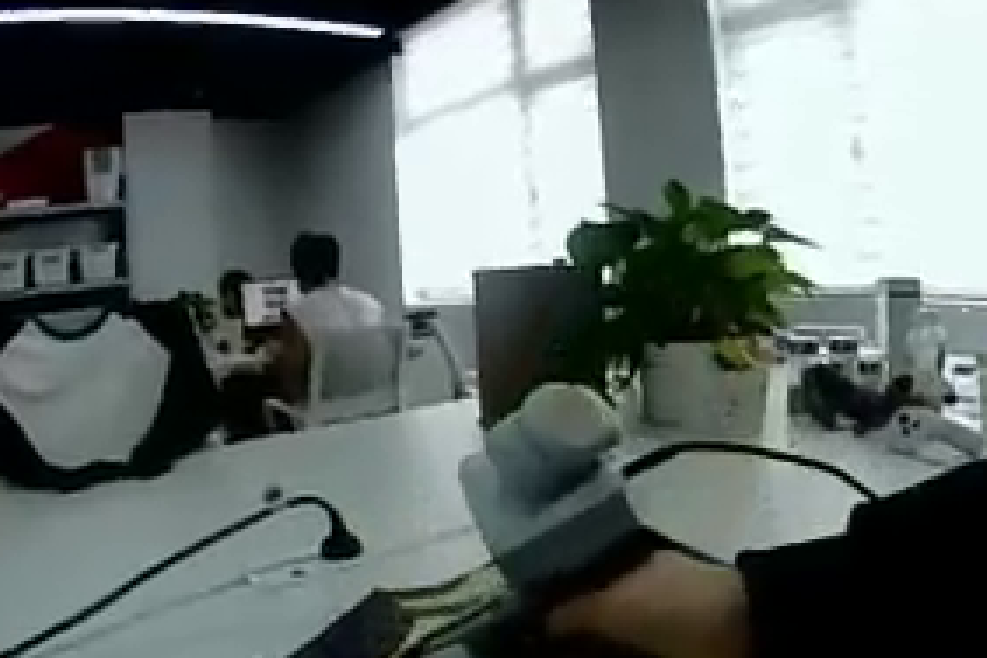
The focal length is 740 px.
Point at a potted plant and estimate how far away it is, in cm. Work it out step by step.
Position in the image: (694, 281)
Opposite edges: (641, 405), (711, 196)
Size in pixels = √((711 - 641)² + (405 - 196)²) = 220 px
Actual size ≈ 33.8 cm
Distance from the camera = focal length · actual size / size in pixels = 740 · 33.8 / 220 = 113.7 cm
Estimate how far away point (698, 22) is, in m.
2.632
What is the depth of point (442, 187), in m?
4.201
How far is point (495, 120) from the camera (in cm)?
377.2
